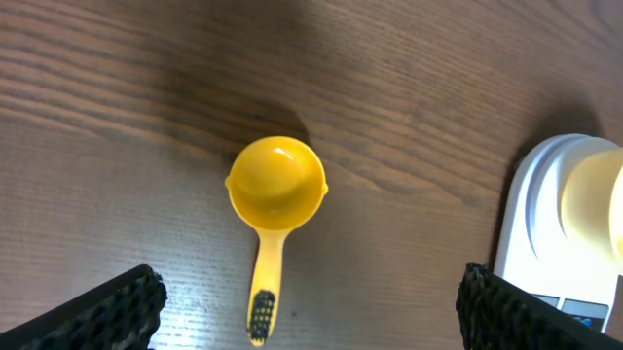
1. For the scale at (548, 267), what's the left/right correction for the gripper?
Probably 22.0 cm to the right.
2. Is the yellow scoop at (275, 184) less than 20 cm from where the fingers end? Write 1 for yes and 0 for no.
1
